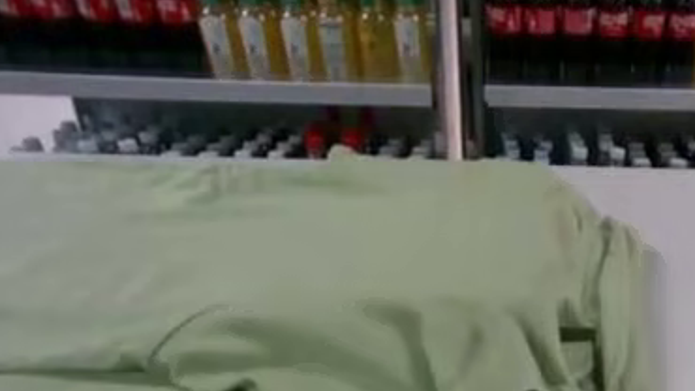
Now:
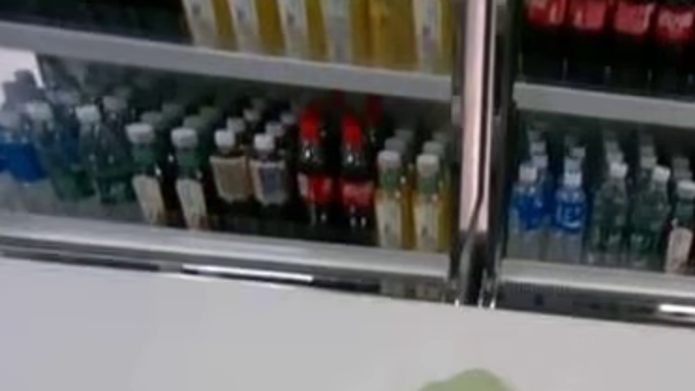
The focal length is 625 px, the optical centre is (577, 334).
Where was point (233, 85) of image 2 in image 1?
[246, 115]
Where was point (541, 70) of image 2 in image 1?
[506, 73]
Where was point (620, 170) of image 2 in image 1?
[582, 152]
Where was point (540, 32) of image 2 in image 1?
[502, 40]
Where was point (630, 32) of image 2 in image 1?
[577, 33]
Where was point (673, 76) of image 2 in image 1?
[618, 67]
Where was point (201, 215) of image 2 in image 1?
hidden
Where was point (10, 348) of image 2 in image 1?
[152, 183]
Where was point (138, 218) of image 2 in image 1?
hidden
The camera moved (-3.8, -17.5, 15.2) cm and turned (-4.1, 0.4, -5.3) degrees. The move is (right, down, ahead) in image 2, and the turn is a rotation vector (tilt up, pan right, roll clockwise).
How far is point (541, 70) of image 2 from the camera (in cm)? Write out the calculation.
In image 1: (506, 73)
Lens distortion: small
With the camera's turn undone = (506, 73) rotated by (4.1, -0.4, 5.3) degrees = (526, 13)
Parallax in y = 13 - 70 = -57 px
Pixels from centre = 13 - 334 = -321 px
Depth = (focal length * move down - pixels from centre * move ahead) / parallax = (625 * (-17.5) - (-321) * 15.2) / (-57) = (-10937.5 - (-4879.2)) / (-57) = -6058.3 / (-57) = 106.3 cm
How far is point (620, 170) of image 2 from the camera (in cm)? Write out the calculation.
In image 1: (582, 152)
Lens distortion: small
With the camera's turn undone = (582, 152) rotated by (4.1, -0.4, 5.3) degrees = (597, 104)
Parallax in y = 104 - 170 = -66 px
Pixels from centre = 104 - 334 = -230 px
Depth = (focal length * move down - pixels from centre * move ahead) / parallax = (625 * (-17.5) - (-230) * 15.2) / (-66) = (-10937.5 - (-3496)) / (-66) = -7441.5 / (-66) = 112.8 cm
